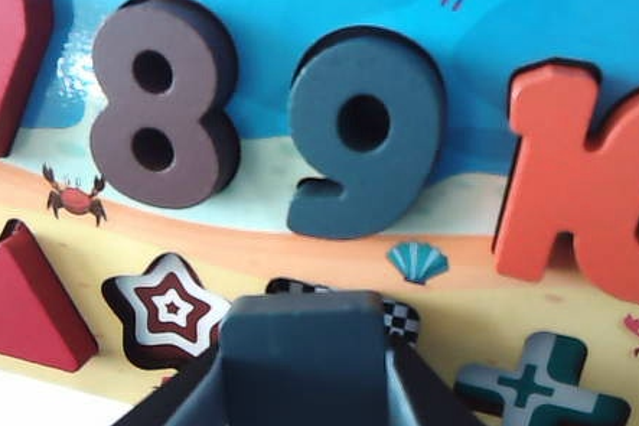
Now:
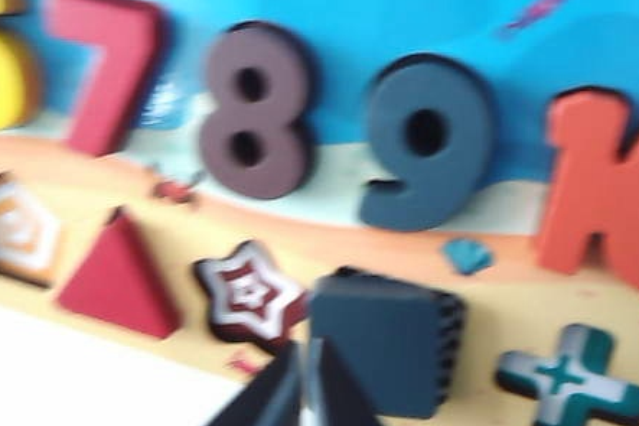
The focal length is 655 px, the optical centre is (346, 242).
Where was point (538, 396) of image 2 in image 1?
[502, 409]
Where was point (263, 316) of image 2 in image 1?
[191, 336]
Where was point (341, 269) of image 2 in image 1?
[272, 283]
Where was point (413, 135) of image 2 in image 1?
[348, 125]
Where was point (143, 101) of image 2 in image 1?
[30, 96]
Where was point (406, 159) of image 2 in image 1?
[341, 155]
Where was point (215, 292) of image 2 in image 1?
[134, 312]
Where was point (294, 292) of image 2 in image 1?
[223, 309]
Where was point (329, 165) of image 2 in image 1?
[254, 163]
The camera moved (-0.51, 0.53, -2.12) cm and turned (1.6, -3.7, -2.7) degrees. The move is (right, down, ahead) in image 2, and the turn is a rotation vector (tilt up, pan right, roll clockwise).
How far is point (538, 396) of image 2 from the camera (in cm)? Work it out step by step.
Same point in image 1: (502, 409)
Lens distortion: small
With the camera's turn undone = (502, 409) rotated by (-1.6, 3.7, 2.7) degrees = (540, 440)
Disparity in y = 440 - 396 = 44 px
Pixels from centre = 440 - 242 = 198 px
Depth = (focal length · move down - pixels from centre · move ahead) / disparity = (655 · 0.53 - 198 · (-2.12)) / 44 = (347.15 - (-419.76)) / 44 = 766.91 / 44 = 17.4 cm
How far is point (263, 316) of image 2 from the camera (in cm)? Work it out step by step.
Same point in image 1: (191, 336)
Lens distortion: small
With the camera's turn undone = (191, 336) rotated by (-1.6, 3.7, 2.7) degrees = (230, 347)
Disparity in x = 230 - 263 = -33 px
Pixels from centre = 230 - 346 = -116 px
Depth = (focal length · move right - pixels from centre · move ahead) / disparity = (655 · (-0.51) - (-116) · (-2.12)) / (-33) = (-334.05 - 245.92) / (-33) = -579.97 / (-33) = 17.6 cm
